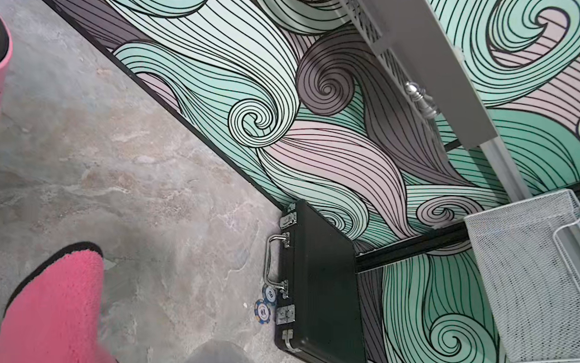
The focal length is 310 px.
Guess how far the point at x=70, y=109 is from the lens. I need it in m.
0.406m.
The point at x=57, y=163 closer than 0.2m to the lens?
No.
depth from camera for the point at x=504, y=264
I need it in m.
0.624m.
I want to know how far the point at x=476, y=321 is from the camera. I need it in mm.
682mm.
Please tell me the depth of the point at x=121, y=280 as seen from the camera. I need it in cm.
36.3cm.
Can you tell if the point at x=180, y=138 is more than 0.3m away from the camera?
Yes.
